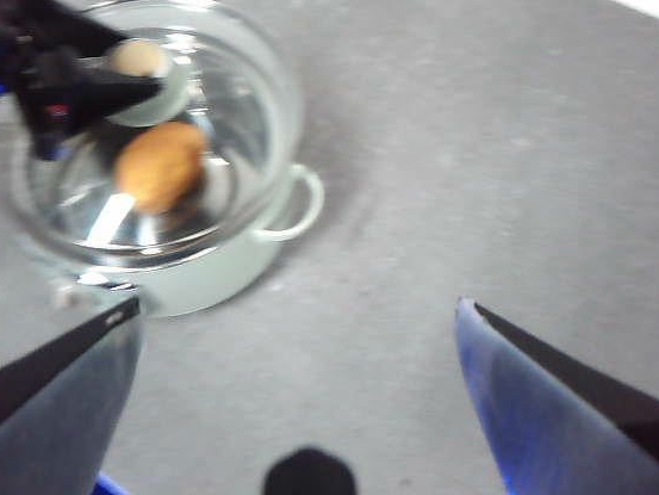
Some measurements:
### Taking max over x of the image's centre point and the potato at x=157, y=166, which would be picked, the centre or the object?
The centre.

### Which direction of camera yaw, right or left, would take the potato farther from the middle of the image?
Right.

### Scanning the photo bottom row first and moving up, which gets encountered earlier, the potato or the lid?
The potato.

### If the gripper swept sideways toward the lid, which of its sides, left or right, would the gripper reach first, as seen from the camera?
Right.

